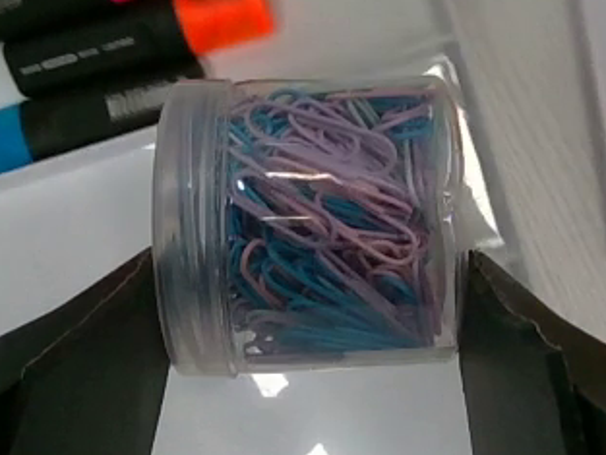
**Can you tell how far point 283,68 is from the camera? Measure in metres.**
0.300

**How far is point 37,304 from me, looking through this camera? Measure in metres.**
0.323

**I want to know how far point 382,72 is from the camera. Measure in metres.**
0.293

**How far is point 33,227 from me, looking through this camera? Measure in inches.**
12.6

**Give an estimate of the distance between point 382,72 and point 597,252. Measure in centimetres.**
11.0

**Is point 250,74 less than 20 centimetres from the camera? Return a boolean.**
false

